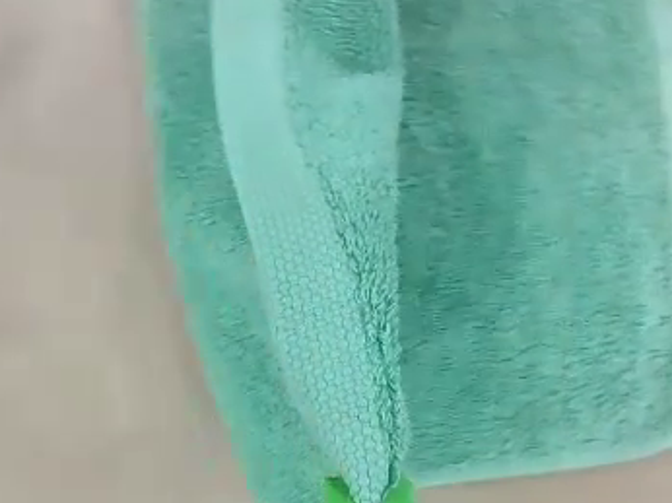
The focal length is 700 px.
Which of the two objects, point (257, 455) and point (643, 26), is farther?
point (257, 455)

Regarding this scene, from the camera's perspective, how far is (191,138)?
0.819 feet

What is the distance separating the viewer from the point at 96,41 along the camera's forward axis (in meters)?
0.247

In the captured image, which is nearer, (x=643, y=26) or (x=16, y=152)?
(x=643, y=26)

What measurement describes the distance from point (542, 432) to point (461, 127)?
11.9 cm

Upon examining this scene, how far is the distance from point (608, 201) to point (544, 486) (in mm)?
115

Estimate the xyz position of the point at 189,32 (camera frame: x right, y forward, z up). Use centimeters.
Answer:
(-5.2, 24.3, 8.0)

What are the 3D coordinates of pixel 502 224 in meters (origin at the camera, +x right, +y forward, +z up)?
(0.059, 0.245, 0.010)

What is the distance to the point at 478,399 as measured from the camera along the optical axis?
0.256m

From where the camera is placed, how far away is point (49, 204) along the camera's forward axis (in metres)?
0.258

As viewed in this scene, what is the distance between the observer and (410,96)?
0.240m

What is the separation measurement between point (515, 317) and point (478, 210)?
42 mm

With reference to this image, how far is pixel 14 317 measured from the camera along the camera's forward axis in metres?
0.267

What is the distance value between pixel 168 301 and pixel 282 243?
0.430 feet

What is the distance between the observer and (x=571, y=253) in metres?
0.245

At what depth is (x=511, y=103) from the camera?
9.39 inches

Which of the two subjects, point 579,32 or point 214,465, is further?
point 214,465

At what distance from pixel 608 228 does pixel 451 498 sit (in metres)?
0.122

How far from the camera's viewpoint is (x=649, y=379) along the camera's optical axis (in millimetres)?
250

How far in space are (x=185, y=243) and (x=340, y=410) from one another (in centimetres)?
13.7

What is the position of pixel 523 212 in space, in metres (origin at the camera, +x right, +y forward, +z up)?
(0.066, 0.244, 0.015)
